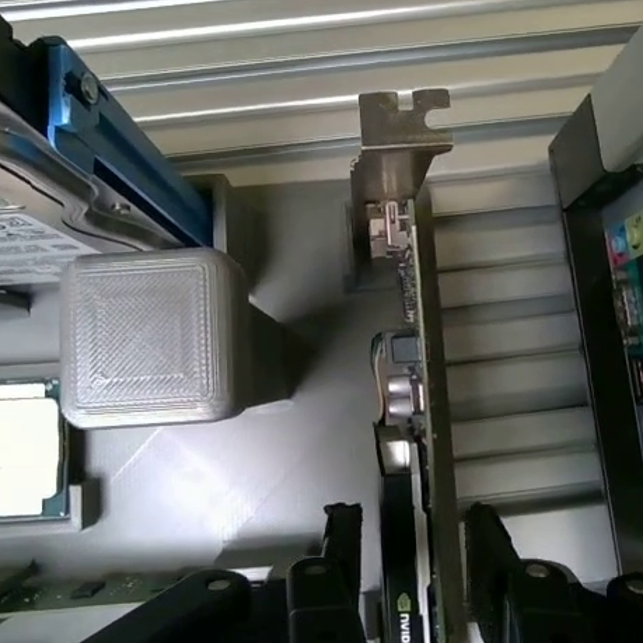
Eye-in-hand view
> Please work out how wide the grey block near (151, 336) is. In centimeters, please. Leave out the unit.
3.0
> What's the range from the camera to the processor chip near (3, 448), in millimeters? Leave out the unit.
206
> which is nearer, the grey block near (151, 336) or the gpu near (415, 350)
grey block
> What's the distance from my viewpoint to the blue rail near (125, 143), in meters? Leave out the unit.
0.132
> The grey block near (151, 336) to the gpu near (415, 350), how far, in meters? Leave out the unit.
0.082
